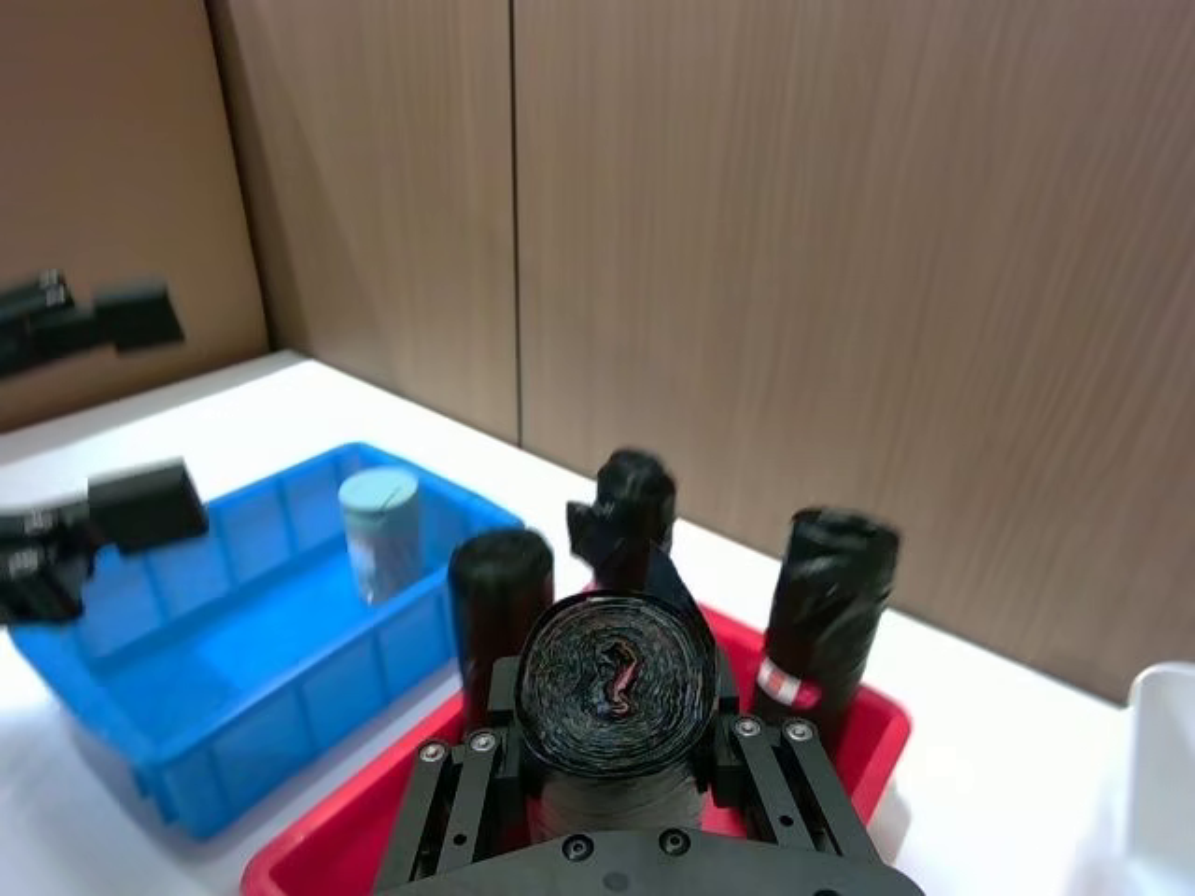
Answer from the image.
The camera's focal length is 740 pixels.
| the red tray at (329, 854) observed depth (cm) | 28.7 |
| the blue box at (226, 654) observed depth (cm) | 44.8 |
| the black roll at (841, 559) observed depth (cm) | 29.2 |
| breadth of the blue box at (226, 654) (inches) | 9.1 |
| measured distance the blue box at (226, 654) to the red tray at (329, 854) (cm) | 20.5 |
